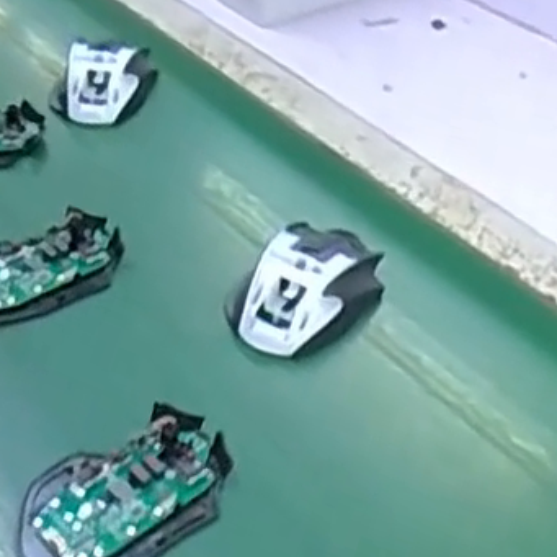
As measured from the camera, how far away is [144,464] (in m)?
0.509

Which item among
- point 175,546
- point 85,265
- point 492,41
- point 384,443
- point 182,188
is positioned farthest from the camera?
point 492,41

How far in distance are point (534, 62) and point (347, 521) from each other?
1.783ft

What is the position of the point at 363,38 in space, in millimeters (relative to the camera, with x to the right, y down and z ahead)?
(78, -223, 929)

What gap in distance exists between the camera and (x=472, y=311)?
25.32 inches

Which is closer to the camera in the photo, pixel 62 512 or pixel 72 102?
pixel 62 512

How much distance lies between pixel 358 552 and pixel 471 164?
370 millimetres

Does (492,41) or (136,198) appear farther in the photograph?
(492,41)

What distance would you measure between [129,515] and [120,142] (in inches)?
13.73

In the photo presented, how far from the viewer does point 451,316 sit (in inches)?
25.13

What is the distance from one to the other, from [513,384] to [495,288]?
3.37 inches

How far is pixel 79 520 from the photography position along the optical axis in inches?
19.13

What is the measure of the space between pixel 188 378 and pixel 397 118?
0.338m

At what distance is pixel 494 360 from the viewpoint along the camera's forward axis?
61.2cm

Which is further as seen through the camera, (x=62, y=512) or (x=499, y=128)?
(x=499, y=128)

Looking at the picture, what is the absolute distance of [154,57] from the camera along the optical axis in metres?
0.842

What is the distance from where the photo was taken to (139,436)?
1.713 ft

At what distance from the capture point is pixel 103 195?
0.692m

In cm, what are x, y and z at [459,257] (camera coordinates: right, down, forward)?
(12.3, -1.4, 68.4)

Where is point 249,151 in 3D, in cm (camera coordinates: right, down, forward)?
(-2.3, -9.8, 76.0)

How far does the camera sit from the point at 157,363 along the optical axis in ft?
1.922

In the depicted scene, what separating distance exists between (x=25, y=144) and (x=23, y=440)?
0.284m

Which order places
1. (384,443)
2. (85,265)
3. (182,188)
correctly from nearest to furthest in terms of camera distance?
(384,443) → (85,265) → (182,188)
